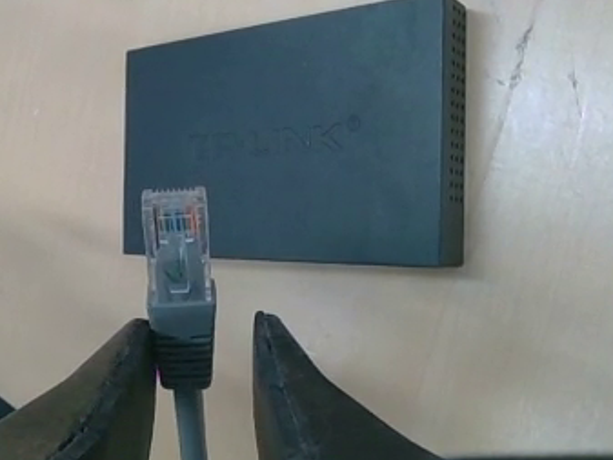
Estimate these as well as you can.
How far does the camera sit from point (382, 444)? It's roughly 8.3 cm from the lens.
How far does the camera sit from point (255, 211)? It's roughly 30.0 cm from the lens.
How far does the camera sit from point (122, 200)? It's roughly 37.4 cm from the lens.
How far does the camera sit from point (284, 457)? It's roughly 7.9 cm from the lens.
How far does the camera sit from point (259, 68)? It's roughly 30.0 cm from the lens.
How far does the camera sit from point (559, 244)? It's roughly 26.4 cm from the lens.
